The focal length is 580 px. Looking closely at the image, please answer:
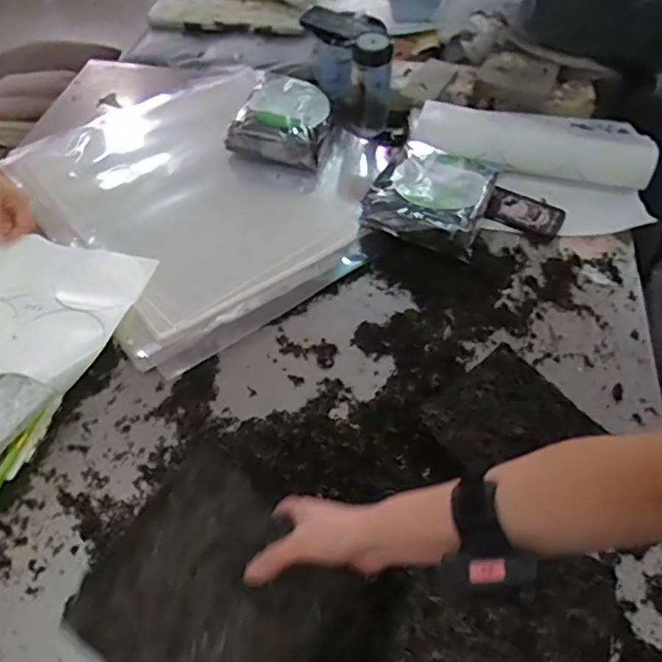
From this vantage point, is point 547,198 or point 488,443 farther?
point 547,198

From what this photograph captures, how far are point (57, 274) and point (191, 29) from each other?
2.792ft

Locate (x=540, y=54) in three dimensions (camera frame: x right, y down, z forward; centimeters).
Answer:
(44.5, -58.9, 123.2)

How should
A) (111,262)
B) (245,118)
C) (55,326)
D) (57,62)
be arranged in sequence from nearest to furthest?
(55,326) → (111,262) → (245,118) → (57,62)

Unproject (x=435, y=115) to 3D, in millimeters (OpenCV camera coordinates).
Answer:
(208, -427, 1150)

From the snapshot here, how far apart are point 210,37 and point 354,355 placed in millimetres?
1014

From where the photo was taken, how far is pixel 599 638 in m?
0.571

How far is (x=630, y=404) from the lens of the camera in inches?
32.18

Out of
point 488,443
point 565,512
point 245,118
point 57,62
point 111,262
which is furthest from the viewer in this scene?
point 57,62

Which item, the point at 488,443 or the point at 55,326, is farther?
the point at 55,326

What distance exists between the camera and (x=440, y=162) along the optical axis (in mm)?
1014

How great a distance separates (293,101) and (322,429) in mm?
685

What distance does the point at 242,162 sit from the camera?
1116 mm

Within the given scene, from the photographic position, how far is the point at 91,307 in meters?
0.879

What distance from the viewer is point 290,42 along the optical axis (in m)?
1.373

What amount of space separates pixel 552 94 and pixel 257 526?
1.086 metres

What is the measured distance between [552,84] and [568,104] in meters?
0.083

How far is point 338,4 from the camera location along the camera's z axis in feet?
4.969

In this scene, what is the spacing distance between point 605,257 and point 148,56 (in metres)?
1.174

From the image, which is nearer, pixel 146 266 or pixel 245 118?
pixel 146 266

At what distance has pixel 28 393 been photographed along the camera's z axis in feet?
2.483

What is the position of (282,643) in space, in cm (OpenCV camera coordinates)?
(-4.1, 26.3, 48.9)

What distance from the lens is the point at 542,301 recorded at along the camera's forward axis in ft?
3.046
